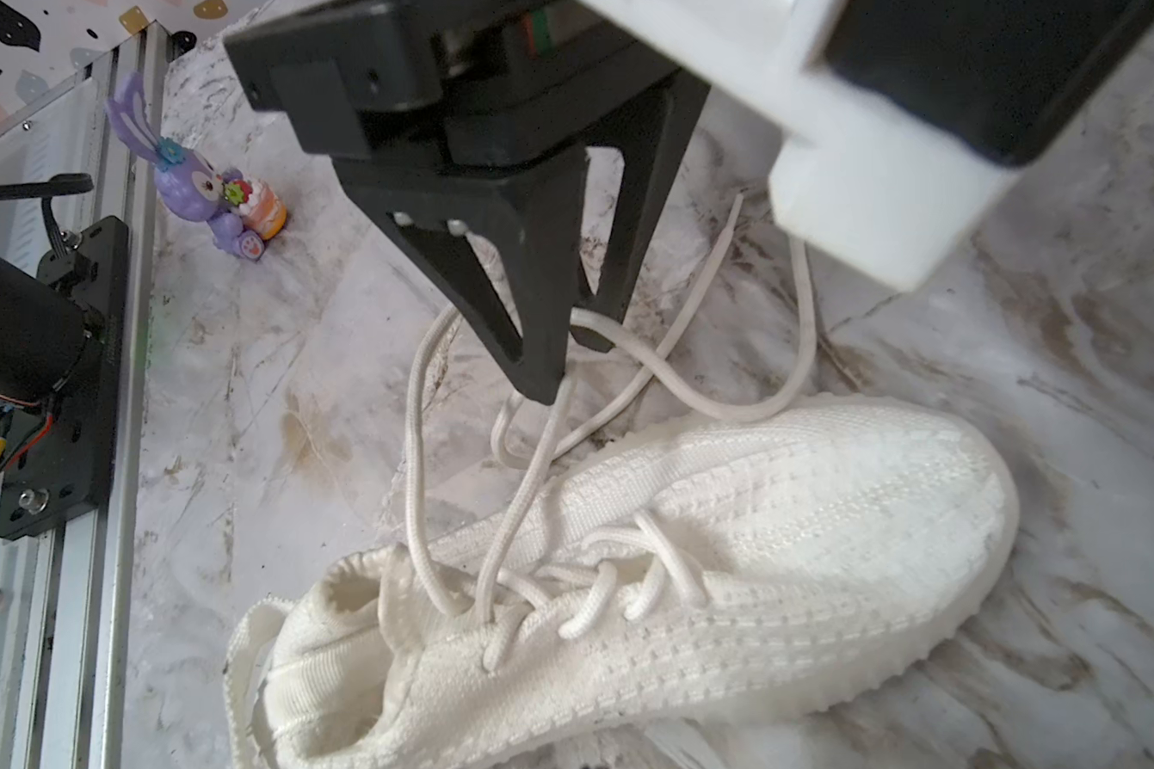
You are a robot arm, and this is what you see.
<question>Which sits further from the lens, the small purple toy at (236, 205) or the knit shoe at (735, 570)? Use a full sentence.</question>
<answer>Between the knit shoe at (735, 570) and the small purple toy at (236, 205), the more distant from the lens is the small purple toy.</answer>
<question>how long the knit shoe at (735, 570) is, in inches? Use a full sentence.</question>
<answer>The span of the knit shoe at (735, 570) along its longest direction is 8.8 in.</answer>
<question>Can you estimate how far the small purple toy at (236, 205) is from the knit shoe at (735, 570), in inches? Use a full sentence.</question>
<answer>The distance separating the knit shoe at (735, 570) and the small purple toy at (236, 205) is roughly 12.4 in.</answer>
